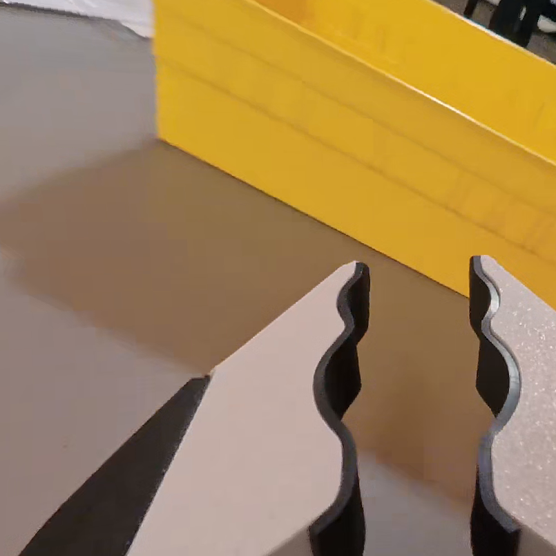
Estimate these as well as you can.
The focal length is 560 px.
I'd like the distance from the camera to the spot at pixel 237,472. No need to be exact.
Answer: roughly 8 centimetres
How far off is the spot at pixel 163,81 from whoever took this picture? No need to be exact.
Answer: roughly 34 centimetres
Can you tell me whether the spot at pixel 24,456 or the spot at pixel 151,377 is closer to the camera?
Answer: the spot at pixel 24,456
